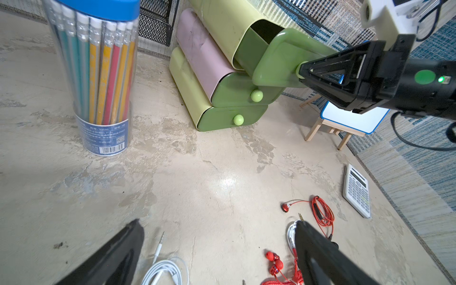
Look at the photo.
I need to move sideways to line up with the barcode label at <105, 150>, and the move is 16.9cm to the left.
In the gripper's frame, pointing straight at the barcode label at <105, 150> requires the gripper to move down.
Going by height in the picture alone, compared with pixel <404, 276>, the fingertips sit higher.
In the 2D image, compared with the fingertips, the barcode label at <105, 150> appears higher.
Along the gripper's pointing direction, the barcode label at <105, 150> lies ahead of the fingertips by 13.9cm.
